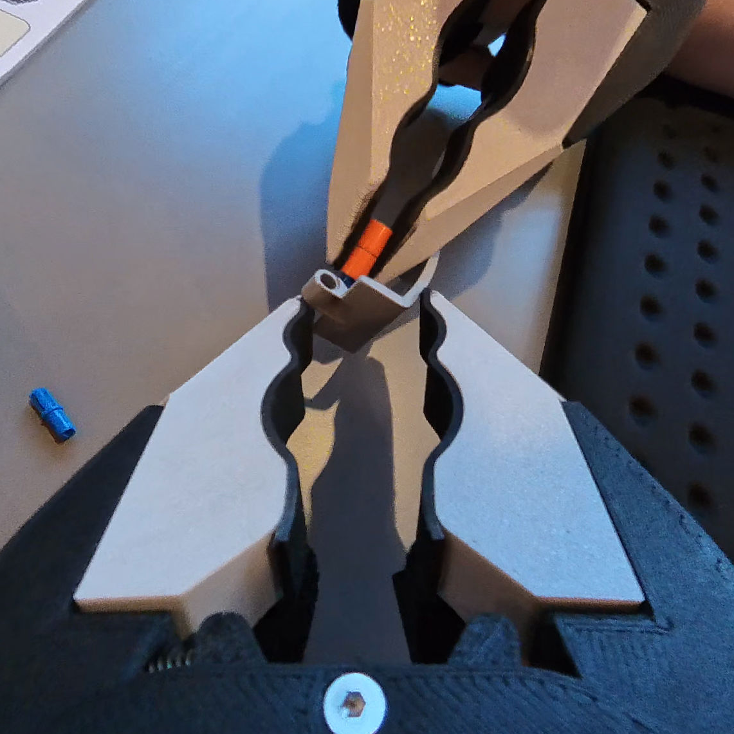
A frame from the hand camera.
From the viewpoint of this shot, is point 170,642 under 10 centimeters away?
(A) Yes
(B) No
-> A
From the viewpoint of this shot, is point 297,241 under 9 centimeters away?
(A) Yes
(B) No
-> B
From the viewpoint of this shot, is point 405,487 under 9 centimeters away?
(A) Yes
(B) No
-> B
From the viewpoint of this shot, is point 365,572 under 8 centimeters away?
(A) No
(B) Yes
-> A
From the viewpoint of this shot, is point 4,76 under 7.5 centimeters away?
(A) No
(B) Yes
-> A
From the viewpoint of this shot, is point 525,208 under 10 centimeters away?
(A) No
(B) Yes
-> A
